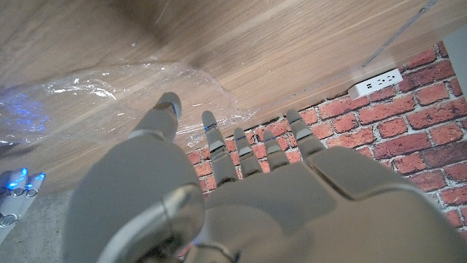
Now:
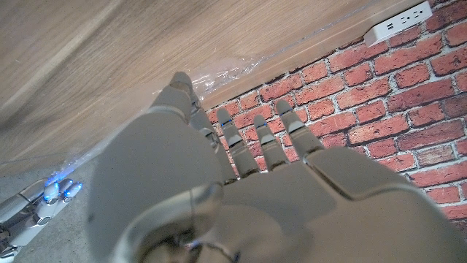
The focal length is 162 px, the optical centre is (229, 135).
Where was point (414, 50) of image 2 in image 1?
[392, 105]
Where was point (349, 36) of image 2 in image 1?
[336, 90]
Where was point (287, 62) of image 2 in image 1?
[282, 109]
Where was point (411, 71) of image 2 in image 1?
[392, 124]
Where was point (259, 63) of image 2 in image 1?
[256, 112]
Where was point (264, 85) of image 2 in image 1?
[260, 125]
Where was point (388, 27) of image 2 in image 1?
[367, 86]
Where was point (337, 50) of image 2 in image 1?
[326, 100]
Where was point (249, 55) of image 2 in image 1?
[246, 108]
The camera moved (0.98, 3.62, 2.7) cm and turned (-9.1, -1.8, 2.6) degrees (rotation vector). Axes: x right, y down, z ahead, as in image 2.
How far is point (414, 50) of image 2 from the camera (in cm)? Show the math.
Same point in image 1: (392, 105)
Lens distortion: small, but non-square pixels can throw off triangulation
Estimated depth ≈ 56.4 cm
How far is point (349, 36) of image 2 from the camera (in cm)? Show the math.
Same point in image 1: (336, 90)
Lens distortion: small, but non-square pixels can throw off triangulation
Estimated depth ≈ 53.7 cm
